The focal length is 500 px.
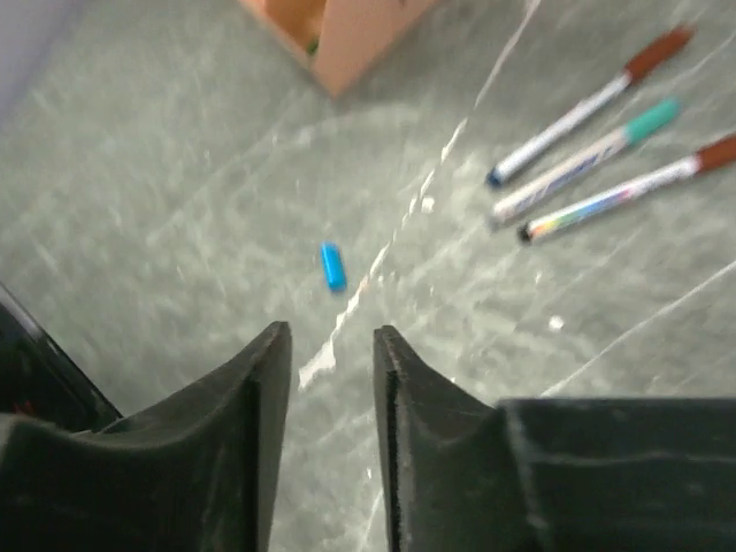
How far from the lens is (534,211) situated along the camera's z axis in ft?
1.01

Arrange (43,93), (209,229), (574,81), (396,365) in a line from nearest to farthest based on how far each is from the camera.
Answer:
(396,365)
(574,81)
(209,229)
(43,93)

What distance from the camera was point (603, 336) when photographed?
0.28 meters

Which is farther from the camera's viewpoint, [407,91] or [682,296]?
[407,91]

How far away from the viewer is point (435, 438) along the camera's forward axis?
0.199 feet

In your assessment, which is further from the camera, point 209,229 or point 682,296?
point 209,229

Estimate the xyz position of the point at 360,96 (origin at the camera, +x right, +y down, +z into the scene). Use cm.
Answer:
(-0.6, -13.8, 38.1)

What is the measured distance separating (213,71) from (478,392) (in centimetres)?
36.4

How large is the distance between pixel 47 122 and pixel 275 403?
54.6 cm

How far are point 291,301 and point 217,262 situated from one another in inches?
3.04

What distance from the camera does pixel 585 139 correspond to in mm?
309

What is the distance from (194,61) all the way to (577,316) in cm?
40.4

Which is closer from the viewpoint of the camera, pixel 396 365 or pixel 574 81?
pixel 396 365

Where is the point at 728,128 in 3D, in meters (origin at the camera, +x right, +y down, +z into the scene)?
(0.201, -0.082, 0.282)

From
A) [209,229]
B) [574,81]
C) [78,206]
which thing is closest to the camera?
[574,81]

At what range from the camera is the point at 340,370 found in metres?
0.33

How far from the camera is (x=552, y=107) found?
1.058 ft

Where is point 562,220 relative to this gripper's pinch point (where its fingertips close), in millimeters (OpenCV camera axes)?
(124, -50, 145)

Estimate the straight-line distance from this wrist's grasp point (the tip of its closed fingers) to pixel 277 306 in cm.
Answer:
21.4

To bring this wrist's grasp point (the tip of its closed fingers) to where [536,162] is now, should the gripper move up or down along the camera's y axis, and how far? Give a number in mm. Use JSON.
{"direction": "up", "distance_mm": 89}

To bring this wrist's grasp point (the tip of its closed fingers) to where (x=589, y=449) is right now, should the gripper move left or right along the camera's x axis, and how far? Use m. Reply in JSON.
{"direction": "right", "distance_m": 0.026}

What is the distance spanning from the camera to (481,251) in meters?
0.31

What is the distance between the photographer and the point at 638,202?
28.8cm

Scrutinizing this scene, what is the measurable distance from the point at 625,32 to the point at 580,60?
0.03 m

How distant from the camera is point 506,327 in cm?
29.6

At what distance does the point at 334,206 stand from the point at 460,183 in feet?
0.30

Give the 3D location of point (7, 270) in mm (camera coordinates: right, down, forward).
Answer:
(-362, -5, 484)
